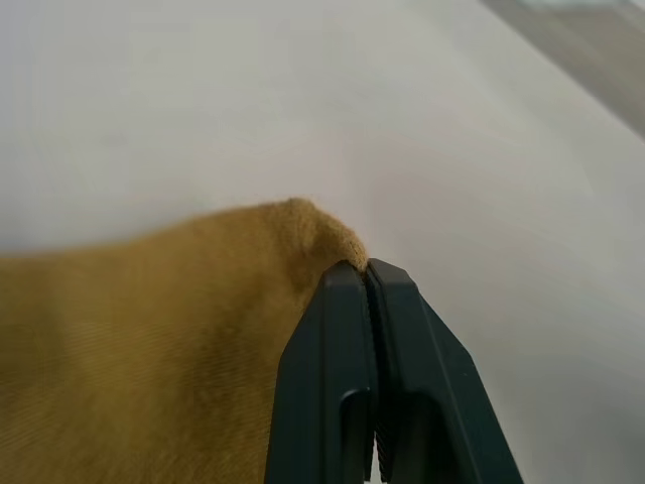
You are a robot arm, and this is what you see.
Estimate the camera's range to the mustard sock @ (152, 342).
~105 millimetres.
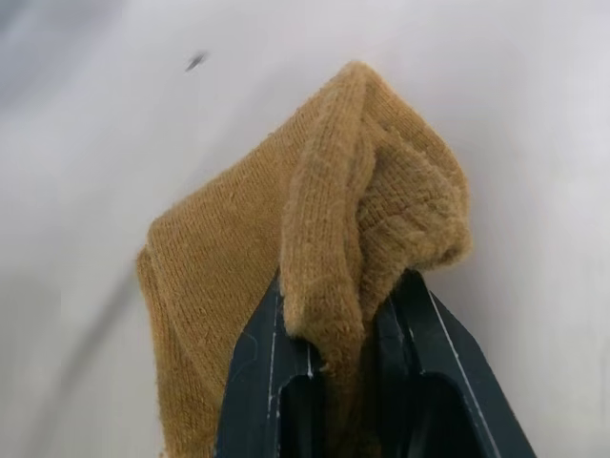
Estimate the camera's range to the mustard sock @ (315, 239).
~64 millimetres.
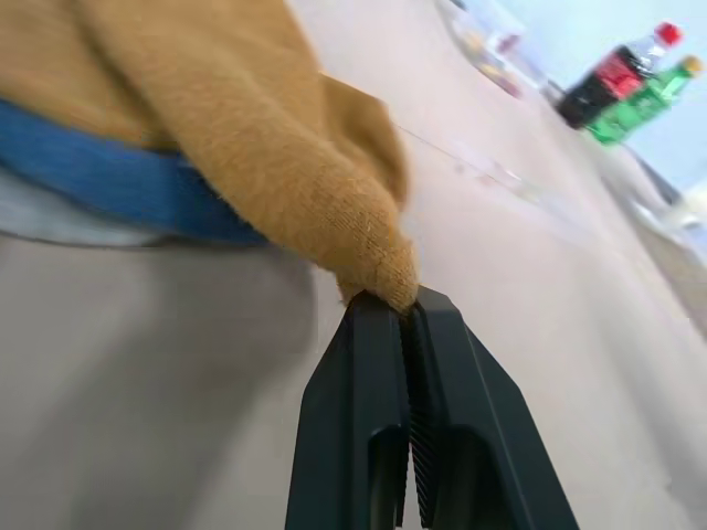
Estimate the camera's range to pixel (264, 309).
~127 millimetres.
